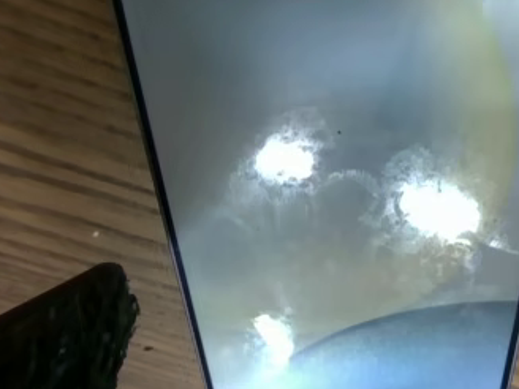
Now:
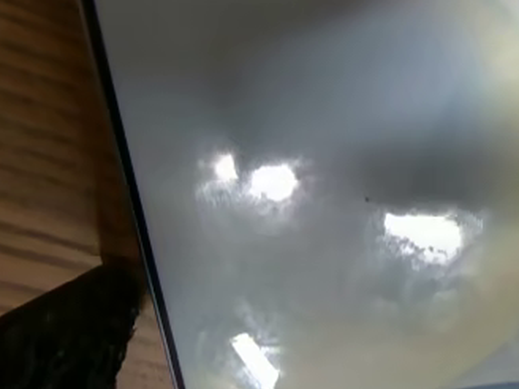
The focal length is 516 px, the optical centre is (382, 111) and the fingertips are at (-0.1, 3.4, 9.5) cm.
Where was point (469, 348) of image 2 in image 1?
[432, 270]
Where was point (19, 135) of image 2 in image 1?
[54, 78]
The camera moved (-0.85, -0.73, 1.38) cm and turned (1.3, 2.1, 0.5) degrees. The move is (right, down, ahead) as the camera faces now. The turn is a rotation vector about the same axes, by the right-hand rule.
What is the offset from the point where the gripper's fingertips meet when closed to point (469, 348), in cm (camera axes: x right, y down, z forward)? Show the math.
In image 1: (432, 270)
Lens distortion: small
Corrected for the turn = (432, 270) rotated by (-1.3, -2.1, -0.5) degrees = (415, 282)
Shift in y = 282 − 348 = -66 px
Pixels from centre = 282 − 111 = 171 px
Depth = (focal length × move down − pixels from centre × move ahead) ÷ shift = (516 × (-0.73) − 171 × 1.38) ÷ (-66) = (-376.68 − 235.98) ÷ (-66) = -612.66 ÷ (-66) = 9.3 cm
Right of the camera = (x − centre x) × depth ÷ focal length = (469 − 382) × 9.3 ÷ 516 = 1.6 cm
Down from the camera = (y − centre y) × depth ÷ focal length = (348 − 111) × 9.3 ÷ 516 = 4.3 cm
From the fingertips = (right, down, depth) − fingertips = (1.6, 4.3, 9.3) − (-0.1, 3.4, 9.5) = (1.7, 0.9, -0.2) cm
Between the fingers? yes
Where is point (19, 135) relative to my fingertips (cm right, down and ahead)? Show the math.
In image 1: (54, 78)
Lens distortion: small
Corrected for the turn = (54, 78) rotated by (-1.3, -2.1, -0.5) degrees = (27, 92)
Shift in y = 92 − 135 = -43 px
Pixels from centre = 92 − 111 = -19 px
Depth = (focal length × move down − pixels from centre × move ahead) ÷ shift = (516 × (-0.73) − (-19) × 1.38) ÷ (-43) = (-376.68 − (-26.22)) ÷ (-43) = -350.46 ÷ (-43) = 8.2 cm
Right of the camera = (x − centre x) × depth ÷ focal length = (19 − 382) × 8.2 ÷ 516 = -5.8 cm
Down from the camera = (y − centre y) × depth ÷ focal length = (135 − 111) × 8.2 ÷ 516 = 0.4 cm
From the fingertips = (right, down, depth) − fingertips = (-5.8, 0.4, 8.2) − (-0.1, 3.4, 9.5) = (-5.7, -3.0, -1.3) cm
Between the fingers? no
